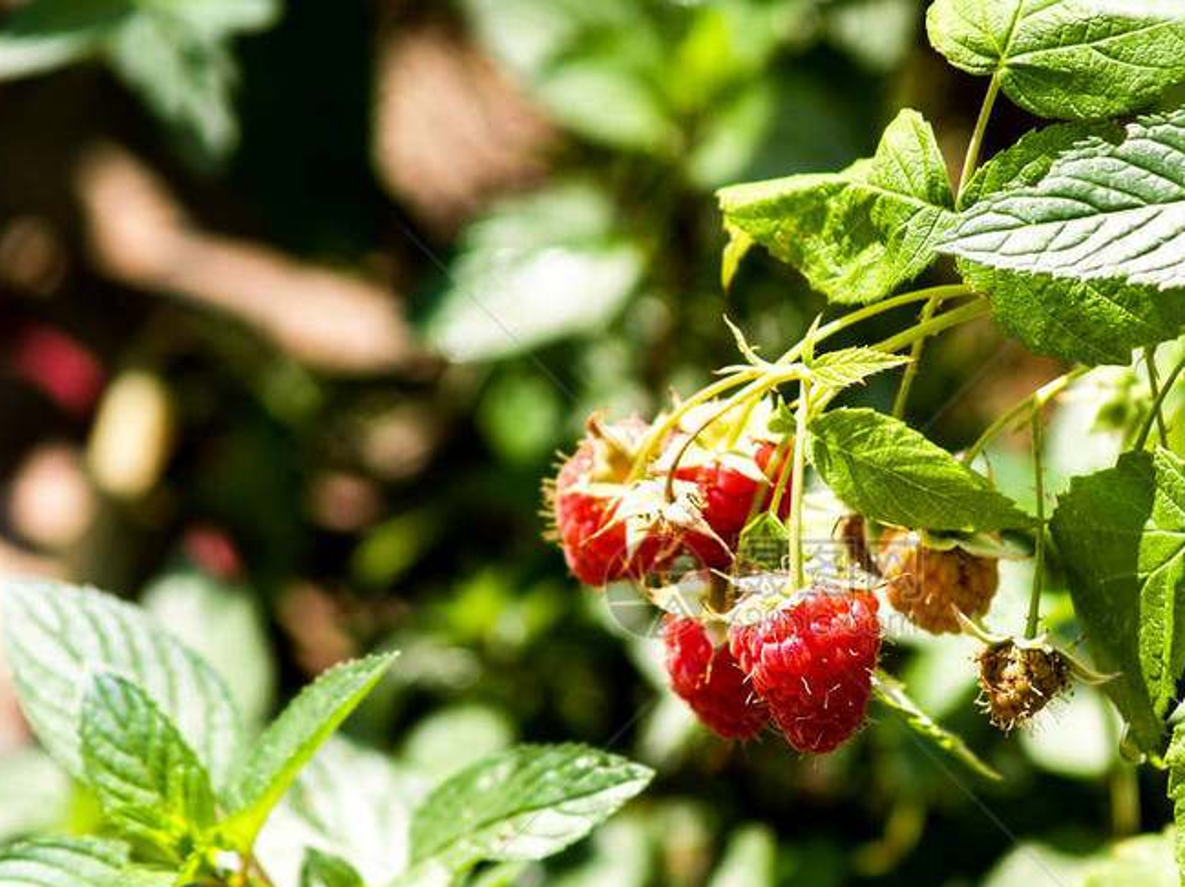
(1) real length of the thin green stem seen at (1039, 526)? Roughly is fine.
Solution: About 3 cm.
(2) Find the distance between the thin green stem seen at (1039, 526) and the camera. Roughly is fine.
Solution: About 26 cm.
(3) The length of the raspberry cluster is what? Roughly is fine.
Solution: About 5 cm.
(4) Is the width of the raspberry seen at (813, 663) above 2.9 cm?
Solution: Nope.
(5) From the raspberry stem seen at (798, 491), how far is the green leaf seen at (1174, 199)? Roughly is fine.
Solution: About 5 cm.
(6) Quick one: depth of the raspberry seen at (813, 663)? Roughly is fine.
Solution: About 26 cm.
